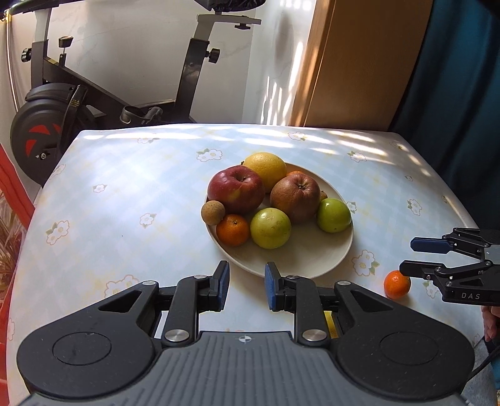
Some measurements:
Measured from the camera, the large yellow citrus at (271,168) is 305 mm away.
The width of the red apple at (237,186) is 63 mm.
